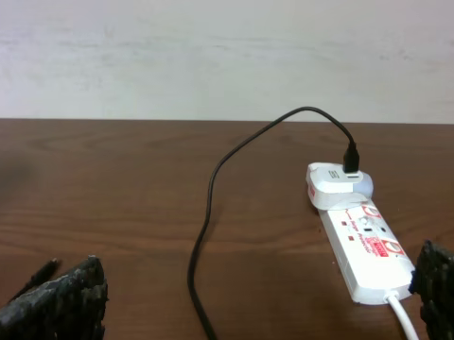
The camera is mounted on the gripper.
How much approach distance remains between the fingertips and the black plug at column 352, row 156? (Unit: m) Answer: 0.242 m.
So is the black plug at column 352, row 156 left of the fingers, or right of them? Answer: Right.
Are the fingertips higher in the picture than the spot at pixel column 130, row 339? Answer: Yes.
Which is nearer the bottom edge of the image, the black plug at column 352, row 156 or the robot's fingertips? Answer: The robot's fingertips.
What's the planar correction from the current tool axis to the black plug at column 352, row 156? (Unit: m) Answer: Right by 0.109 m, then down by 0.057 m.
